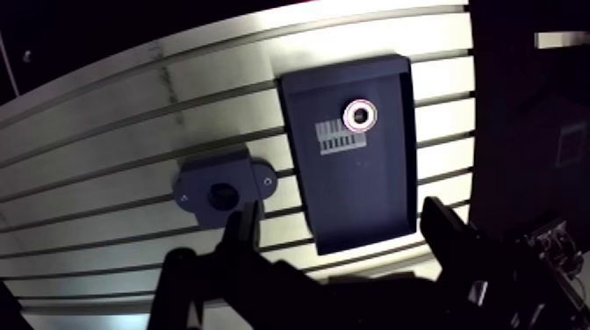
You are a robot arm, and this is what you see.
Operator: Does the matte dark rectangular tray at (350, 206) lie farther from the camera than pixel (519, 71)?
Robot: no
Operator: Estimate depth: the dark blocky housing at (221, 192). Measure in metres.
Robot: 0.366 m
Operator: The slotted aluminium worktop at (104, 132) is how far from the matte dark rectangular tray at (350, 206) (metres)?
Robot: 0.296 m
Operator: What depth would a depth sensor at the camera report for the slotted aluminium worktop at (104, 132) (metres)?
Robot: 0.340 m
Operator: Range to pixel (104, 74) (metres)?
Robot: 0.308 m
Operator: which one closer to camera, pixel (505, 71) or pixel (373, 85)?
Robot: pixel (373, 85)
